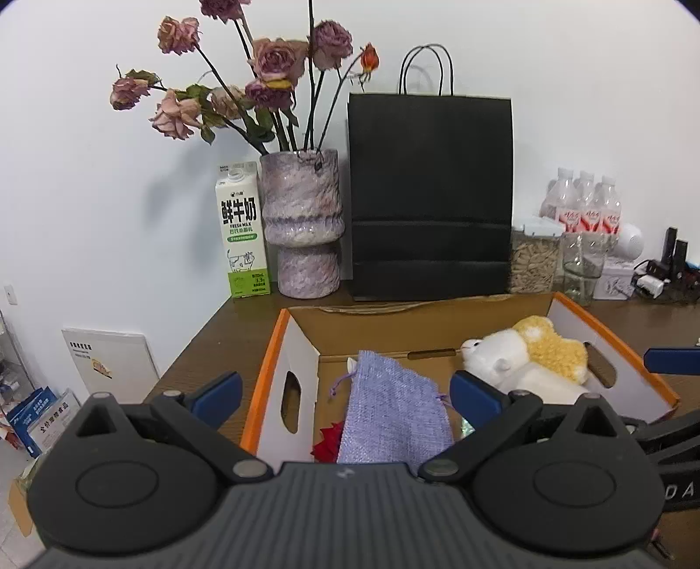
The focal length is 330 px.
Determine whether the white lid at pixel column 533, row 226 or the purple knitted pouch is closer to the camera.
The purple knitted pouch.
For a two-finger grasp, how wide is the purple vase? I need it in millimeters.
124 mm.
Estimate, in the real 3D scene, the distance from the purple knitted pouch at pixel column 397, row 419 to the white lid at pixel column 533, row 226. I need it in millimeters.
395 mm.
